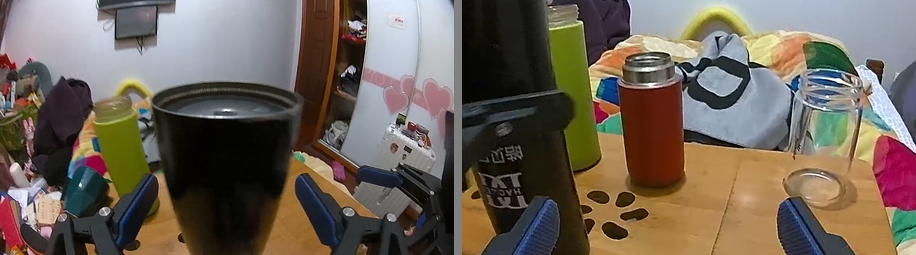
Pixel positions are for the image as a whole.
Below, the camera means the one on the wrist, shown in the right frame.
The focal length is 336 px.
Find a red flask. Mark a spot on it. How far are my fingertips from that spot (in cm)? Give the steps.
Where the fingertips would meet: pixel (667, 208), depth ≈ 12.9 cm
Red flask: pixel (651, 120), depth ≈ 30.7 cm
Ahead = object depth - fingertip depth = 30.7 - 12.9 = 17.8 cm
Right of the fingertips ≈ -1.3 cm
Down from the fingertips ≈ -3.2 cm
Distance = √(ahead² + right² + down²) = √(17.8² + (-1.3)² + (-3.2)²) = 18.1 cm
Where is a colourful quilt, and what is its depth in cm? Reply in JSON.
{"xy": [781, 60], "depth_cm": 91.2}
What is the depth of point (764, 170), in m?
0.35
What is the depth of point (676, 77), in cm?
30.7
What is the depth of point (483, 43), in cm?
13.6
